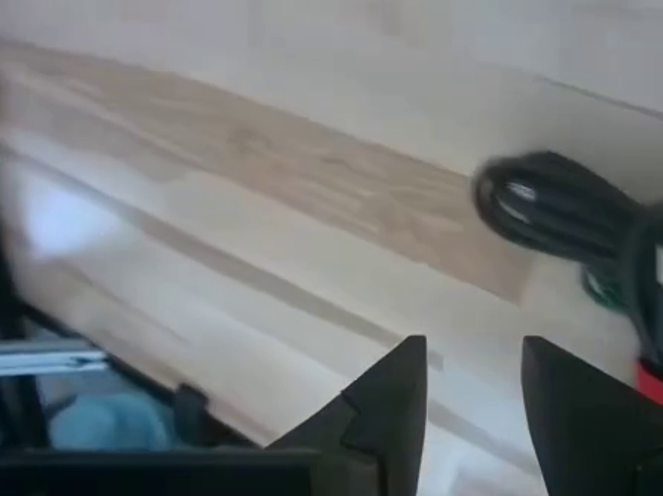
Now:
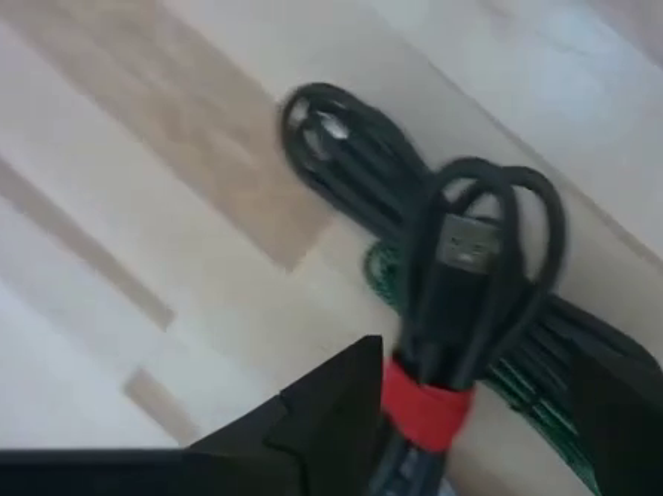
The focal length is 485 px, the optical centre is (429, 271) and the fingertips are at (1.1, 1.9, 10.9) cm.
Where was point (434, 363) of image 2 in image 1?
out of view
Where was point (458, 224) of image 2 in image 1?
out of view
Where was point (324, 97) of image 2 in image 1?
[509, 170]
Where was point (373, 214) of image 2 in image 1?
[586, 255]
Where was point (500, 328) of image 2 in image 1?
out of view
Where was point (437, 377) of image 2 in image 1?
out of view
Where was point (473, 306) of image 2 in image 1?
out of view
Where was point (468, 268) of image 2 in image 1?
out of view
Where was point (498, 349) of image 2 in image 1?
out of view
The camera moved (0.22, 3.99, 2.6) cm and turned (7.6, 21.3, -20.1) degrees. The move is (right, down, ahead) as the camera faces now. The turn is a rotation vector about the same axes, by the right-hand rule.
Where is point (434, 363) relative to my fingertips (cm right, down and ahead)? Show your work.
Match in image 1: out of view, so can't triangulate
Estimated depth ≈ 12.7 cm
Right of the camera = (x - centre x) * depth / focal length = (434 - 429) * 12.7 / 485 = 0.1 cm
Down from the camera = (y - centre y) * depth / focal length = (363 - 271) * 12.7 / 485 = 2.4 cm
Offset = (right, down, depth) - fingertips = (0.1, 2.4, 12.7) - (1.1, 1.9, 10.9) = (-1.0, 0.5, 1.8) cm
Would closing now pinch that exact spot? maybe
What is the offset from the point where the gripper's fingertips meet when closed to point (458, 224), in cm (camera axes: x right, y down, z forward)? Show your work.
Match in image 1: out of view, so can't triangulate
Estimated depth ≈ 12.1 cm
Right of the camera = (x - centre x) * depth / focal length = (458 - 429) * 12.1 / 485 = 0.7 cm
Down from the camera = (y - centre y) * depth / focal length = (224 - 271) * 12.1 / 485 = -1.2 cm
Offset = (right, down, depth) - fingertips = (0.7, -1.2, 12.1) - (1.1, 1.9, 10.9) = (-0.4, -3.1, 1.2) cm
Would closing now pinch that exact spot? no
